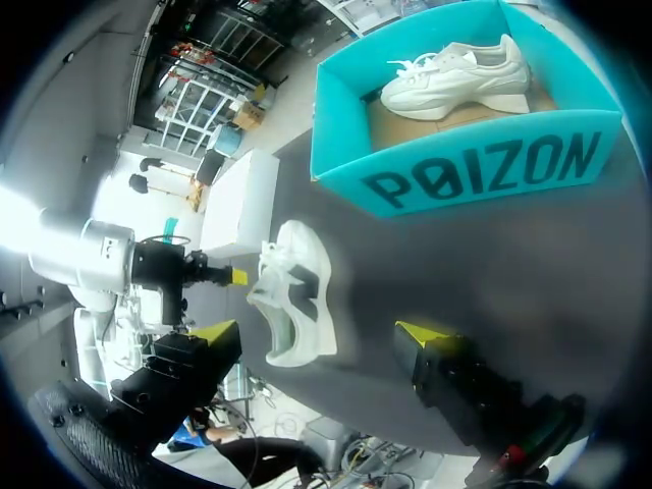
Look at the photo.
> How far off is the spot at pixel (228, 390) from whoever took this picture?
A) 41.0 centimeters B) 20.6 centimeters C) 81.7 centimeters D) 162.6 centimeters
D
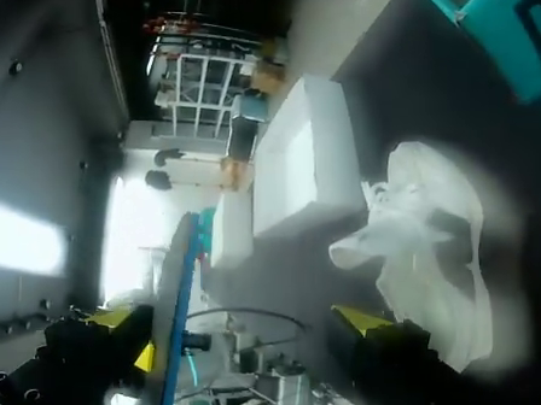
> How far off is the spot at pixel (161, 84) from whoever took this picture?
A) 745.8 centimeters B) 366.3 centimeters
B
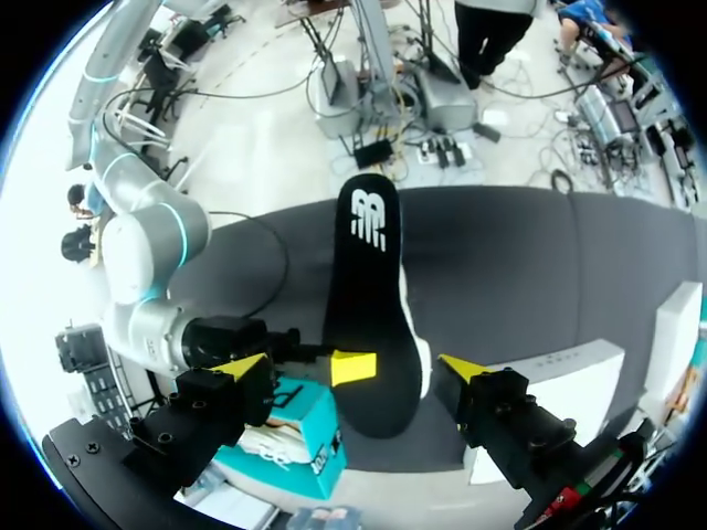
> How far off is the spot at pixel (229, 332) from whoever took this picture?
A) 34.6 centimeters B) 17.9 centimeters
B
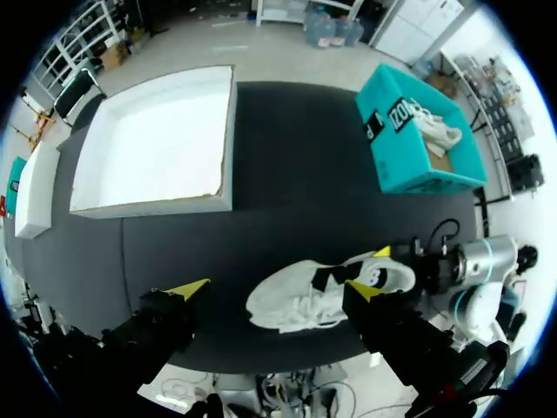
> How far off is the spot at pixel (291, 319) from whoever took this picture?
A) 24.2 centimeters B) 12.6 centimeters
A
